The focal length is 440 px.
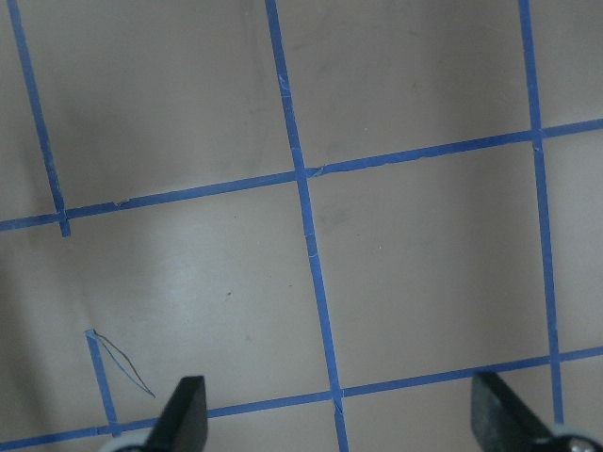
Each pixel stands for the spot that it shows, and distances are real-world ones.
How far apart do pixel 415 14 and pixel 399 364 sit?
355 millimetres

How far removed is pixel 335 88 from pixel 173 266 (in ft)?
0.795

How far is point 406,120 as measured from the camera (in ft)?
1.417

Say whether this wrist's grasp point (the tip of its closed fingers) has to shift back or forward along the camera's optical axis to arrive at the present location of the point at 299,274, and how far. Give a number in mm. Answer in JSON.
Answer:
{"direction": "forward", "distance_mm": 294}

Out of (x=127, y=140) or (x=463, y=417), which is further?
(x=463, y=417)

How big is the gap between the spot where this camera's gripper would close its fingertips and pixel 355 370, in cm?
32.9

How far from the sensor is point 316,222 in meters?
0.447

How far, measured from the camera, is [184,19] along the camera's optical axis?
1.364 feet

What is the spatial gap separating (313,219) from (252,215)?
0.061 meters

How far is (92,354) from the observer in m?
0.465

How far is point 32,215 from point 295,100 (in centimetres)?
28.9

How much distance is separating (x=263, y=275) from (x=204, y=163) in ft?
0.421

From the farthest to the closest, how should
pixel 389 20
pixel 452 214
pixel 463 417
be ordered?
1. pixel 463 417
2. pixel 452 214
3. pixel 389 20

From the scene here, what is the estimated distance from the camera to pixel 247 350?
46.6 centimetres

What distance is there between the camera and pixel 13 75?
0.422 m

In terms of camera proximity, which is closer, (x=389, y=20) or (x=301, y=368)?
(x=389, y=20)

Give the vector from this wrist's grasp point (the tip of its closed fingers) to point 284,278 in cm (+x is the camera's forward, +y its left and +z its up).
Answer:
(29.5, 3.2, 0.3)

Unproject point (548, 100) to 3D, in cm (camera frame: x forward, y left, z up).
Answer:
(43.0, -24.2, 12.4)

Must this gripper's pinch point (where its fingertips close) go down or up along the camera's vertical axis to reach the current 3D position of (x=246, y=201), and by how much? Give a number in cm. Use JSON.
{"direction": "up", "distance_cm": 8.3}

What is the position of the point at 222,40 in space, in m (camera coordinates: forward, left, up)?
(0.419, 0.077, 0.177)

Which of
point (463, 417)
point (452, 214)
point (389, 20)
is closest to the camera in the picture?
point (389, 20)

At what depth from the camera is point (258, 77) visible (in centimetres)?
42.5

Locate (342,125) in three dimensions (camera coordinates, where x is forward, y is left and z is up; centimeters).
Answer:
(43.2, -3.8, 9.9)

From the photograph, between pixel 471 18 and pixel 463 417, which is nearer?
pixel 471 18

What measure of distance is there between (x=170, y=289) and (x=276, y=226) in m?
0.129

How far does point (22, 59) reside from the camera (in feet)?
1.378

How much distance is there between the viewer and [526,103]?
0.430 m
